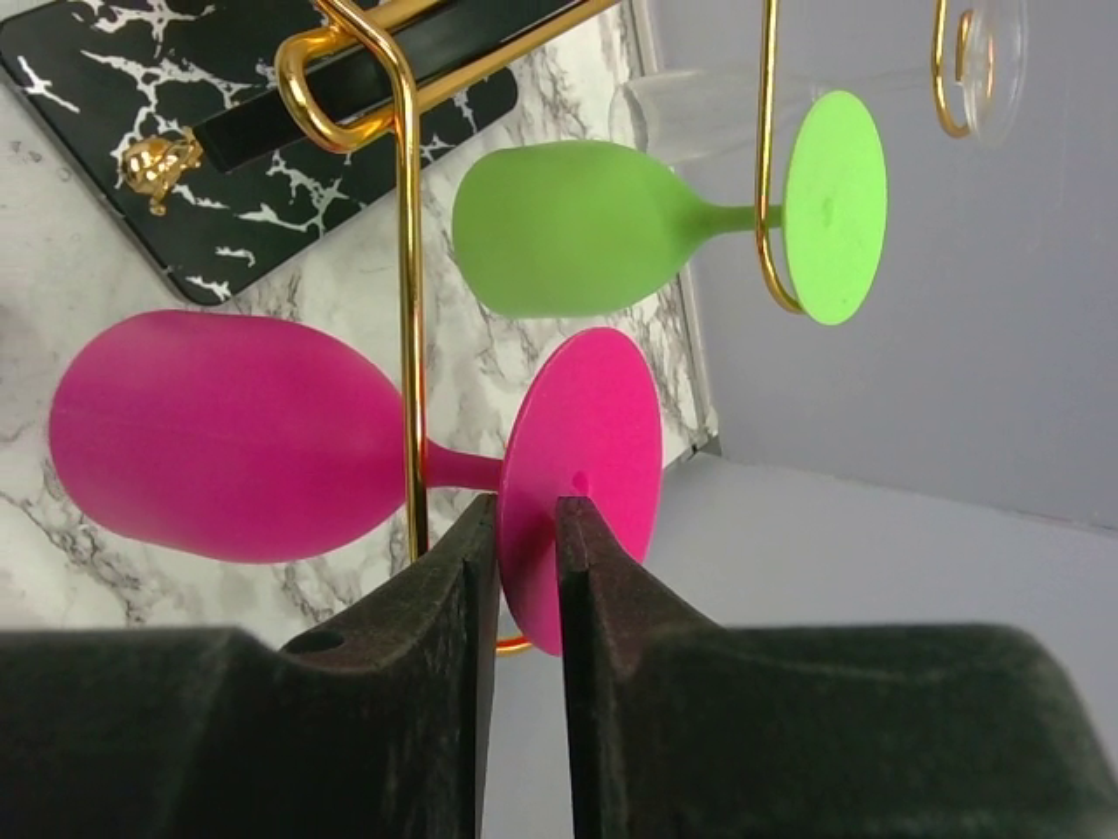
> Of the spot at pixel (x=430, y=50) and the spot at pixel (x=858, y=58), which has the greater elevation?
the spot at pixel (x=430, y=50)
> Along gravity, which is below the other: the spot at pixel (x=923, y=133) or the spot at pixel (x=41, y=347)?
the spot at pixel (x=41, y=347)
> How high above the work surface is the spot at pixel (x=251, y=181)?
~2.0 centimeters
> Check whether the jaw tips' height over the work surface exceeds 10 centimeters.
yes
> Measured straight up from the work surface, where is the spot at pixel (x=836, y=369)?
~13.3 centimeters
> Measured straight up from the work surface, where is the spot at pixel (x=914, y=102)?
~20.6 centimeters
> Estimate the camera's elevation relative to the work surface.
~39.9 centimeters
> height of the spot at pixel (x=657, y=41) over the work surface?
~0.0 centimeters
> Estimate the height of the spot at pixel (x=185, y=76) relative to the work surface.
~1.9 centimeters
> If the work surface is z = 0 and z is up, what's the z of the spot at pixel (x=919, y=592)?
~24.7 centimeters
